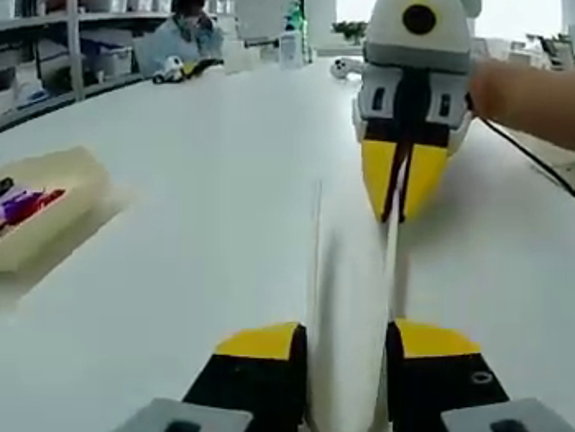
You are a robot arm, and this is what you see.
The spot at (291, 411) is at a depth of 2.8 in.
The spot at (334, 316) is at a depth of 6.0 in.
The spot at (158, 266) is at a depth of 7.6 in.
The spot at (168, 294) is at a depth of 6.8 in.
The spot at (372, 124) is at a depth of 8.1 in.
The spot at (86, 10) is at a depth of 86.5 in.
